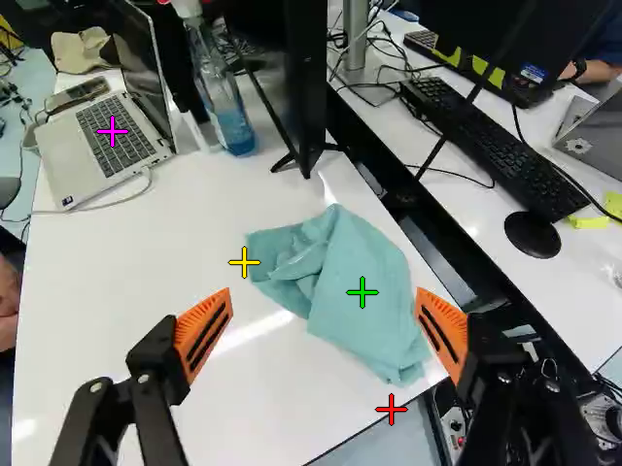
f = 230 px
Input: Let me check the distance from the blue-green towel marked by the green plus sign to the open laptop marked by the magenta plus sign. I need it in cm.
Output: The blue-green towel marked by the green plus sign and the open laptop marked by the magenta plus sign sit about 62.8cm from each other.
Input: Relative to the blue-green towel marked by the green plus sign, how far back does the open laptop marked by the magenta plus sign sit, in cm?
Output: With the blue-green towel marked by the green plus sign set to zero depth, the open laptop marked by the magenta plus sign sits at 17.5cm.
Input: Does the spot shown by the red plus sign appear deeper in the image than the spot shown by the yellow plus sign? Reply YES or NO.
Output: NO.
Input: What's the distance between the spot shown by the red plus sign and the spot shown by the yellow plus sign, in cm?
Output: Straight-line distance, the spot shown by the red plus sign to the spot shown by the yellow plus sign: 28.4cm.
